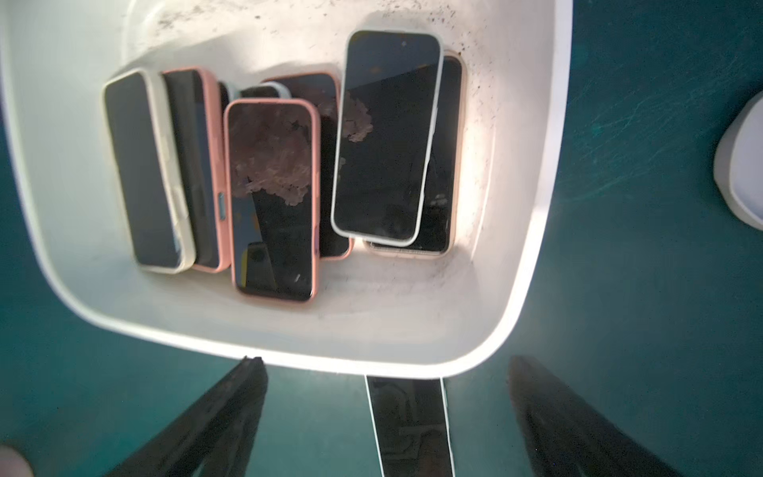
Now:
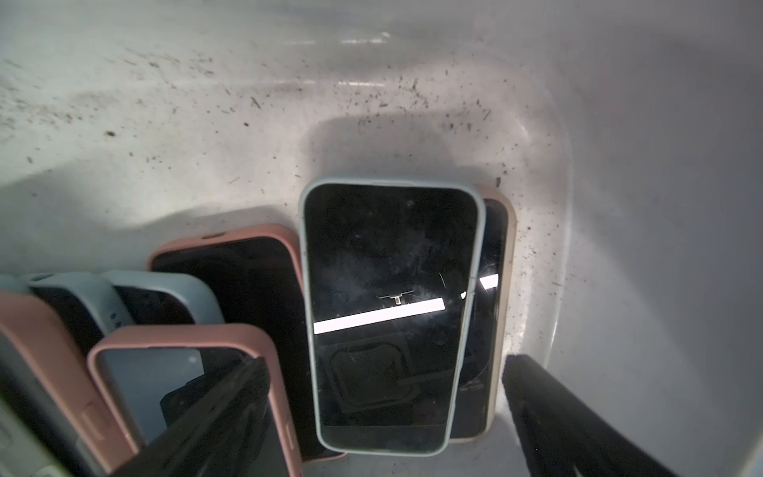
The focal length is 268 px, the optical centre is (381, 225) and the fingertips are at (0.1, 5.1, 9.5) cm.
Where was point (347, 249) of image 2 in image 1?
[367, 69]
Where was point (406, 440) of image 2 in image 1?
[389, 228]
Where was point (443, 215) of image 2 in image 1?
[421, 51]
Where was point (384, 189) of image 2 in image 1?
[390, 35]
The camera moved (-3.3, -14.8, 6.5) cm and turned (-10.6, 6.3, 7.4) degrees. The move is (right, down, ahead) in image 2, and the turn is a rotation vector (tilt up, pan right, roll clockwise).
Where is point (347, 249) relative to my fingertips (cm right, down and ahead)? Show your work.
Same point in image 1: (367, 69)
Lens distortion: small, but non-square pixels can throw off triangulation
Depth by eye ≈ 10.8 cm
Right of the camera = (x - centre x) * depth / focal length = (347 - 381) * 10.8 / 268 = -1.4 cm
Down from the camera = (y - centre y) * depth / focal length = (249 - 225) * 10.8 / 268 = 1.0 cm
From the fingertips = (right, down, depth) - fingertips = (-1.4, 1.0, 10.8) - (0.1, 5.1, 9.5) = (-1.5, -4.1, 1.3) cm
Between the fingers? no
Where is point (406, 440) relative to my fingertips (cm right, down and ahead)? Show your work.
Same point in image 1: (389, 228)
Lens distortion: small
Corrected for the turn = (389, 228) rotated by (10.6, -6.3, -7.4) degrees = (356, 179)
Disparity in y = 179 - 440 = -261 px
Pixels from centre = 179 - 225 = -46 px
Depth = (focal length * move down - pixels from centre * move ahead) / disparity = (268 * (-14.8) - (-46) * 6.5) / (-261) = (-3966.4 - (-299)) / (-261) = -3667.4 / (-261) = 14.1 cm
Right of the camera ≈ 1.3 cm
Down from the camera ≈ 10.6 cm
From the fingertips = (right, down, depth) - fingertips = (1.3, 10.6, 14.1) - (0.1, 5.1, 9.5) = (1.2, 5.5, 4.6) cm
Between the fingers? no
